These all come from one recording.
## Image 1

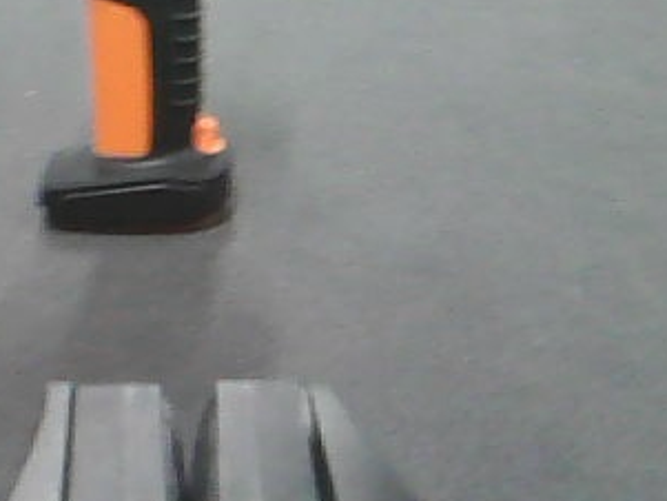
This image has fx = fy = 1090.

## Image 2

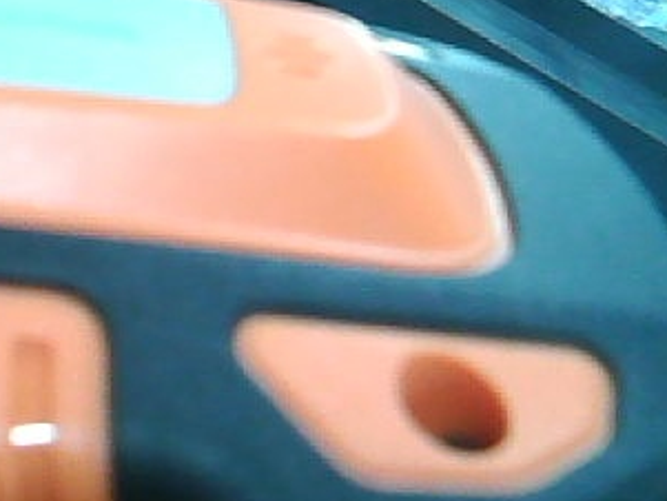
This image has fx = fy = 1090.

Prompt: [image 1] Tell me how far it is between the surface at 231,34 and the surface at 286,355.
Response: 30.8 centimeters

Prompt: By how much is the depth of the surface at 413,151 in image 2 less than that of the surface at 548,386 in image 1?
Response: 27.9 centimeters

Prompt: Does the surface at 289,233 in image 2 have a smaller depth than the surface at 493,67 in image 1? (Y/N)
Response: Y

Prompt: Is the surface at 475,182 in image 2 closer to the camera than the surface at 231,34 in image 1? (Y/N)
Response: Y

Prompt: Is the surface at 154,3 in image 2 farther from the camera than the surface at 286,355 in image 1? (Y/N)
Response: N

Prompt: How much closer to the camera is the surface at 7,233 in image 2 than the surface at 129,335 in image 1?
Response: 30.7 centimeters

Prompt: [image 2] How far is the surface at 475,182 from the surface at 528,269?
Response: 0.8 centimeters

